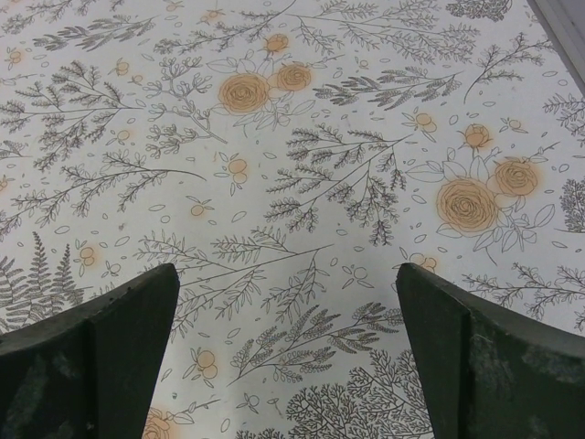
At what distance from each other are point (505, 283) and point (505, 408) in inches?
7.23

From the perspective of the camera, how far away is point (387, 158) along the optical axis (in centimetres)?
27.7

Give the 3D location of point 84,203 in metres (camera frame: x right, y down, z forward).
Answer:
(-0.147, -0.011, 0.276)

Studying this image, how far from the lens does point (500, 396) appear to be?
0.256 feet

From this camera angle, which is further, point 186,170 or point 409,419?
point 186,170

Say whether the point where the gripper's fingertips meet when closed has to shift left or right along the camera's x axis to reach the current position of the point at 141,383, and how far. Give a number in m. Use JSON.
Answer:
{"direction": "left", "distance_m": 0.042}

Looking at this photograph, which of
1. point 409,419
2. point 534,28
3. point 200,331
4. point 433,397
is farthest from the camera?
point 534,28

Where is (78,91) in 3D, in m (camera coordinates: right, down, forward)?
(-0.174, -0.104, 0.317)

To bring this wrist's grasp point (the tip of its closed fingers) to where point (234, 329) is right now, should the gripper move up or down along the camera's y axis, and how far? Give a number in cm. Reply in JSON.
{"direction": "down", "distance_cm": 4.6}

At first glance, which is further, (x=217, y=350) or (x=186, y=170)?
(x=186, y=170)

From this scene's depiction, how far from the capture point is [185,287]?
0.25 m

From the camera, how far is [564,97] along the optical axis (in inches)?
11.35

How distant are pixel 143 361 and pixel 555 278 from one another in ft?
0.78

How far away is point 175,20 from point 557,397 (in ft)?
1.23

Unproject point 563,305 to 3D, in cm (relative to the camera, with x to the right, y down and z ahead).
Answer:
(15.9, 5.1, 23.1)

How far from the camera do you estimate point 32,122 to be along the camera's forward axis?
1.006 feet

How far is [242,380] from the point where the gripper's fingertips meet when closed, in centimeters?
10.8

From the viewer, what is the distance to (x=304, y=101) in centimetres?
30.0

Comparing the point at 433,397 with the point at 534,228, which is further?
the point at 534,228

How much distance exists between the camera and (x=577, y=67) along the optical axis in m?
0.30

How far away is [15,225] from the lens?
272mm

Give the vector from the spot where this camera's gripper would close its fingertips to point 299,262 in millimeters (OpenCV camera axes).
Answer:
(6, 7, 101)

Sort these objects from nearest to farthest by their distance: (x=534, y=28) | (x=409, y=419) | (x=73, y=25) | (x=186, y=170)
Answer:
(x=409, y=419)
(x=186, y=170)
(x=534, y=28)
(x=73, y=25)

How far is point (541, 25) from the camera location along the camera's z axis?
1.041 feet

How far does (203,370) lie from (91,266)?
102 mm

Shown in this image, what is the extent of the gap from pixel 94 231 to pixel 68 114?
0.355 feet
